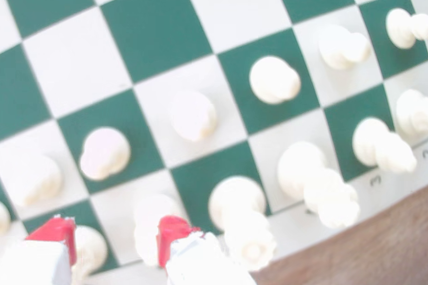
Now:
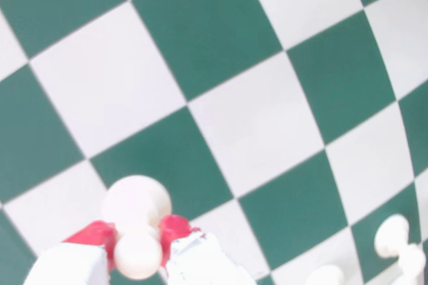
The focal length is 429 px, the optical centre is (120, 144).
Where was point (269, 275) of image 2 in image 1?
[131, 90]
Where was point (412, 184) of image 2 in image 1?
[290, 30]
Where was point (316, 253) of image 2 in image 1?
[179, 75]
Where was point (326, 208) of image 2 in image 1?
[186, 29]
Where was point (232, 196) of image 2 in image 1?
[96, 4]
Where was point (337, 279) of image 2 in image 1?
[204, 108]
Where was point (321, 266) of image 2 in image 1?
[188, 93]
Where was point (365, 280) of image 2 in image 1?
[249, 132]
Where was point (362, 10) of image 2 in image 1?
out of view
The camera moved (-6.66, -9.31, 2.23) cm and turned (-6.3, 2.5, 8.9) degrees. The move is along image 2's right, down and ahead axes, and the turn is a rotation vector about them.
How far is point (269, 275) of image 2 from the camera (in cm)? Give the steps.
In image 1: (131, 90)
Lens distortion: too large to triangulate
Estimated depth ≈ 15.1 cm
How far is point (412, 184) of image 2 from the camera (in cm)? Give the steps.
In image 1: (290, 30)
Lens distortion: too large to triangulate
Estimated depth ≈ 13.6 cm
